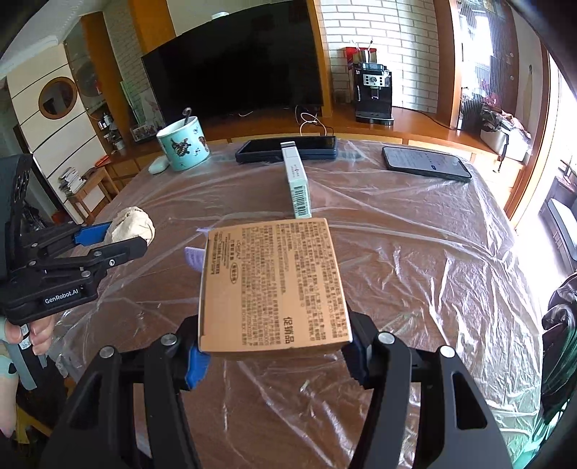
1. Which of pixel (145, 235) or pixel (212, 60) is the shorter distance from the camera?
pixel (145, 235)
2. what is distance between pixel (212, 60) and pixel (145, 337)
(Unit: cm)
153.9
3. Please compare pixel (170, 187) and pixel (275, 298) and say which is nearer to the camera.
pixel (275, 298)
